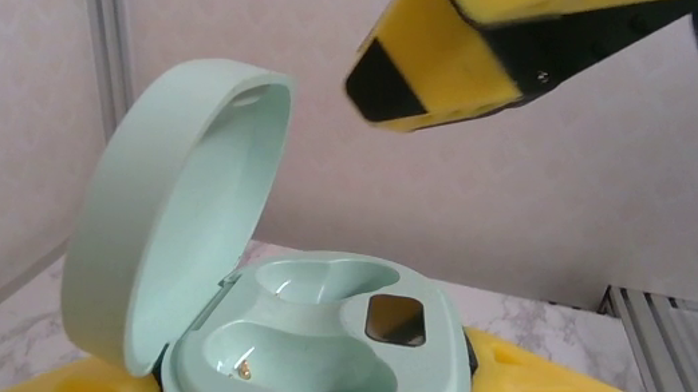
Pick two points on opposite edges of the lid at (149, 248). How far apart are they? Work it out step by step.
Real size: about 4.6 cm
Endpoints: (96, 354), (241, 65)
Size in the image = sqrt((241 - 96)^2 + (354 - 65)^2) = 323 px
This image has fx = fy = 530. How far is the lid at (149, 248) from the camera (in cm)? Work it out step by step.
Depth = focal length * real size / size in the image = 530 * 4.6 / 323 = 7.5 cm
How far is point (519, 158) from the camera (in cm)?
66.5
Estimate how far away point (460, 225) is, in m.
0.73
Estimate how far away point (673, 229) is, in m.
0.65
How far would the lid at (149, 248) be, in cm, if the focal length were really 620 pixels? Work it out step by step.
Depth = focal length * real size / size in the image = 620 * 4.6 / 323 = 8.8 cm
